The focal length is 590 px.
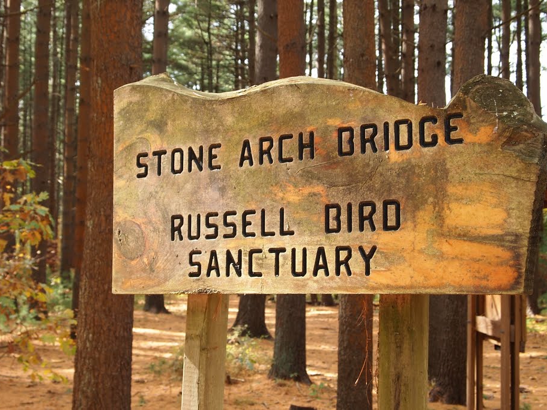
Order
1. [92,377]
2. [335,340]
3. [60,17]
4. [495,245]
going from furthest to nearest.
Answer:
[60,17], [335,340], [92,377], [495,245]

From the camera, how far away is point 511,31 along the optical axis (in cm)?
2633

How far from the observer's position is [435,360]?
9783 mm

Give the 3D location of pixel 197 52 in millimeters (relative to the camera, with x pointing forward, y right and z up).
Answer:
(25197, -3283, 6565)

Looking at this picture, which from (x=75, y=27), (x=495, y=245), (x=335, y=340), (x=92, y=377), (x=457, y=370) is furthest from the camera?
(x=75, y=27)

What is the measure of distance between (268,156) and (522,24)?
84.0 ft

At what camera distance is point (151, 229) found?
2.94m

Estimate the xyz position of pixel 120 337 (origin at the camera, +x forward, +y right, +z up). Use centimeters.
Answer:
(551, -144, -125)

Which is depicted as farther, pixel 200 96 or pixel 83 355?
pixel 83 355

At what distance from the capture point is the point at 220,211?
2.77 metres

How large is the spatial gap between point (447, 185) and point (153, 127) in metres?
1.50

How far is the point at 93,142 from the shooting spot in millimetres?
5626

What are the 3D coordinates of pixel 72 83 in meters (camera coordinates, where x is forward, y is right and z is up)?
(15.85, -5.47, 3.30)

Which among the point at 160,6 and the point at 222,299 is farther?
the point at 160,6

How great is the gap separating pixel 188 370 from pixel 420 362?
1.16 meters

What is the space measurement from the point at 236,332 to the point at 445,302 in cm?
500

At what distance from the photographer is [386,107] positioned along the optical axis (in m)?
2.47

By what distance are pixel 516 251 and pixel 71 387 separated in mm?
8510

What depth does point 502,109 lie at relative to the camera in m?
2.27

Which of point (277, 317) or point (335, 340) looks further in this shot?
point (335, 340)

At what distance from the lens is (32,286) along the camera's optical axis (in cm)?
554

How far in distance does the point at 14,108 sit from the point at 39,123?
0.80 m

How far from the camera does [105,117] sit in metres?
5.57
